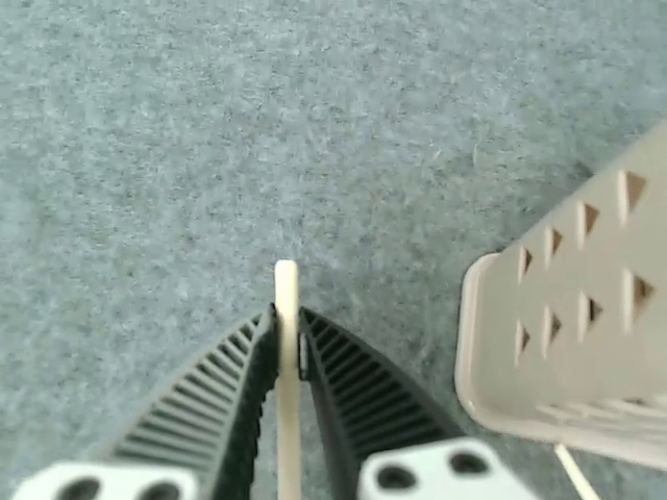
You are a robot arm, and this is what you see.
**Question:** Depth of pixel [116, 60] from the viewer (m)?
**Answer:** 0.231m

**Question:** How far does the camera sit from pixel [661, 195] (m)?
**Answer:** 0.100m

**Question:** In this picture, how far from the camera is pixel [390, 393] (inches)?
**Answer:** 3.7in

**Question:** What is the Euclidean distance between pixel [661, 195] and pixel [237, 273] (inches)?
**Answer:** 5.8in

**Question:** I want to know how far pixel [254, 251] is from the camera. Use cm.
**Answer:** 20.0cm

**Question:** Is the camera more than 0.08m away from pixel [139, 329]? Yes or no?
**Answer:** Yes

